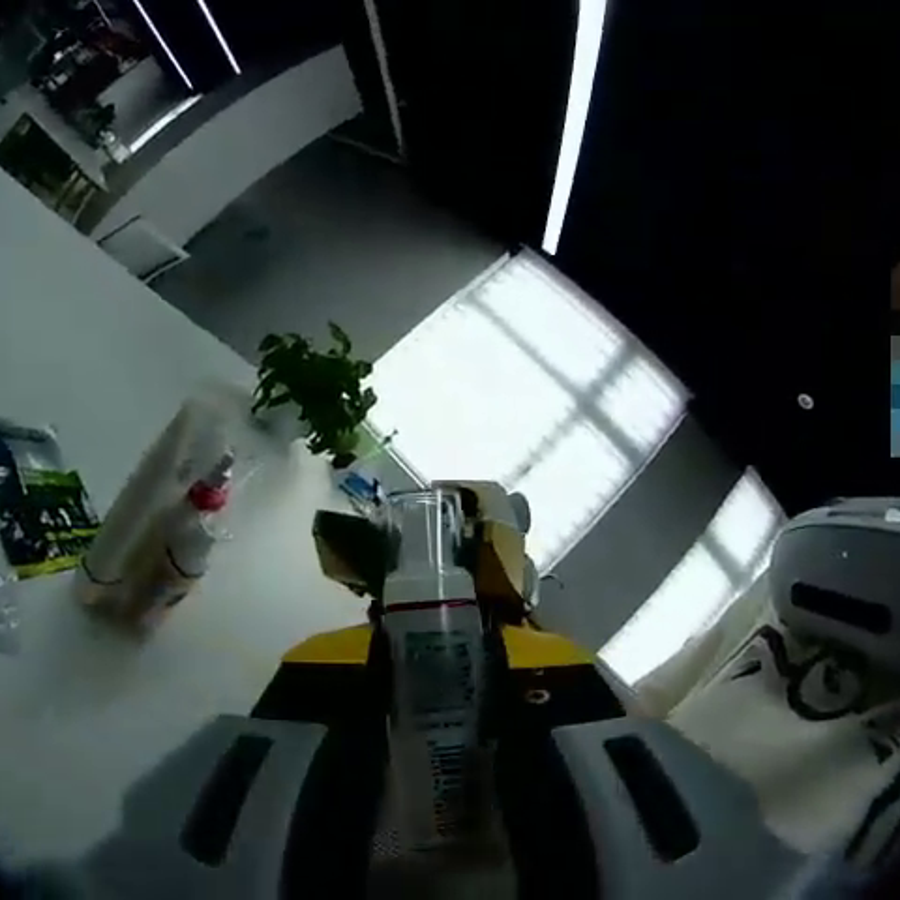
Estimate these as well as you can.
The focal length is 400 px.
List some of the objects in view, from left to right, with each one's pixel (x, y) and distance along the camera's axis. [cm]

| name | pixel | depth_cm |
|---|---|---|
| bottle with red cap | [188, 533] | 21.8 |
| green potted plant | [327, 392] | 96.1 |

